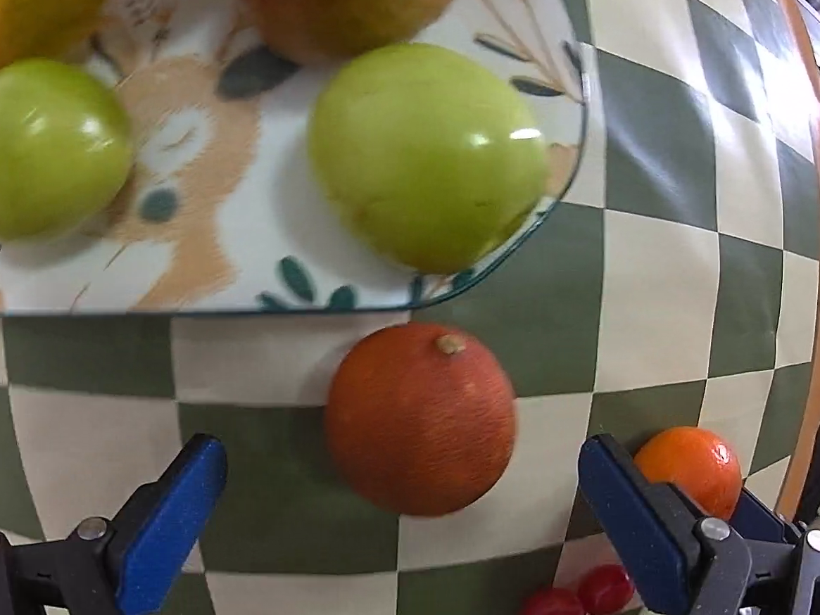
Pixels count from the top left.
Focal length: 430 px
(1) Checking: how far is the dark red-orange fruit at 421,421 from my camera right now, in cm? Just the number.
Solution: 9.5
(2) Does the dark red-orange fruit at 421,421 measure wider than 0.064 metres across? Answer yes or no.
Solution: no
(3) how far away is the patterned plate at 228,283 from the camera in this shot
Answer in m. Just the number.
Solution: 0.107
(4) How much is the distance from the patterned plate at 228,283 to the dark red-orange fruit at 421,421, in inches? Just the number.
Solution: 2.4
